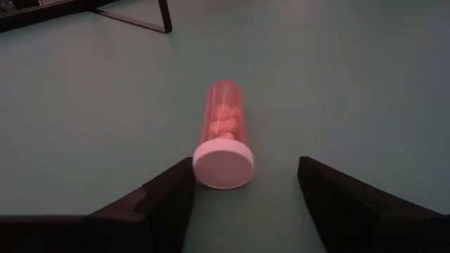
Q: Tell me whether the pink bottle at [224, 137] is left or right of the end effector.
A: left
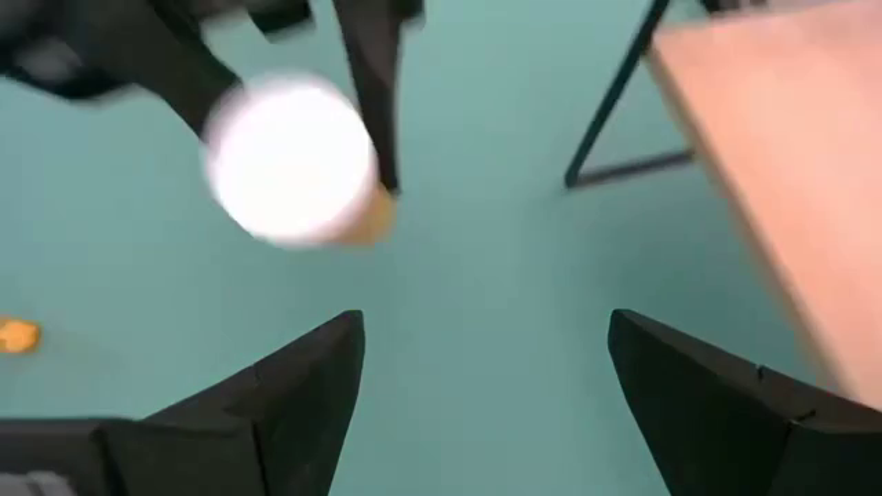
Q: Tell me whether the white cap is left or right of the end effector.
A: left
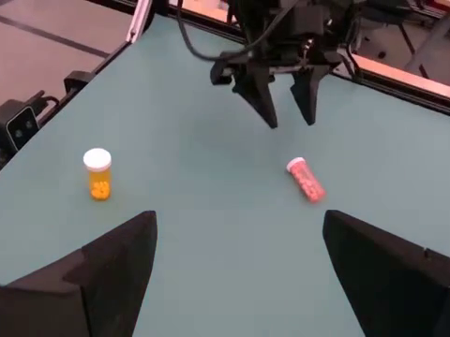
Q: Tell me whether the orange bottle at [97, 175] is left or right of the end effector.
A: left
